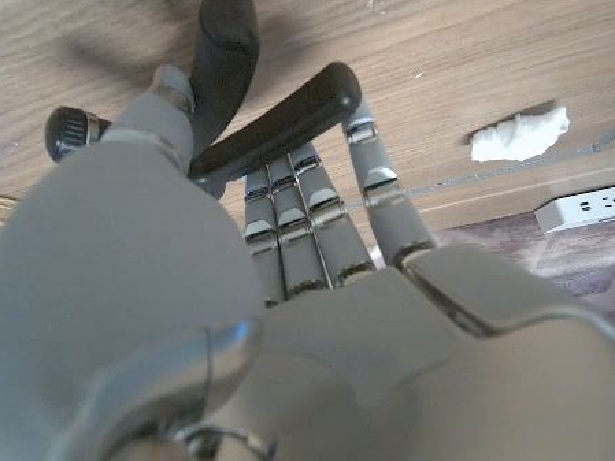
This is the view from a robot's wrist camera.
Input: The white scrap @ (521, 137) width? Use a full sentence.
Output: The white scrap @ (521, 137) is approximately 3.3 centimeters in width.
